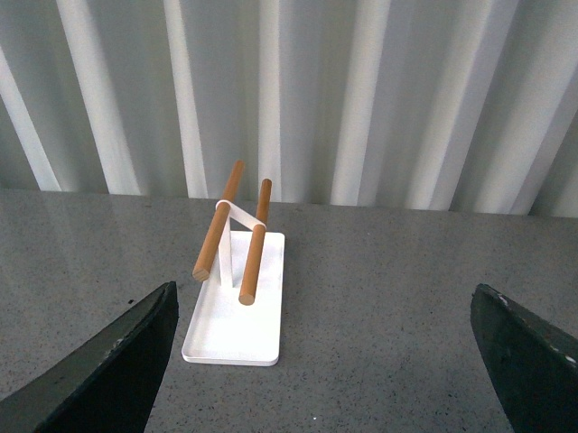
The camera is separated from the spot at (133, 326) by 7.8 cm.
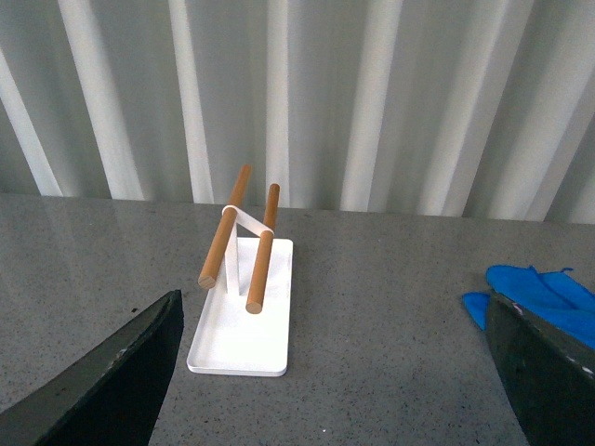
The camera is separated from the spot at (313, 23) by 53.8 cm.
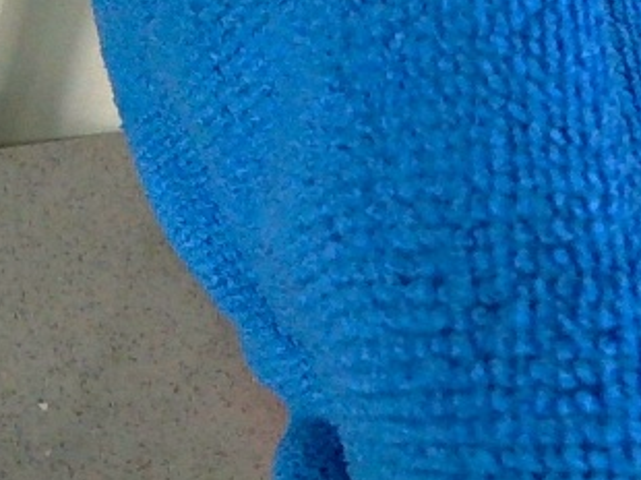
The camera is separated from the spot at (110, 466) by 41.7 cm.
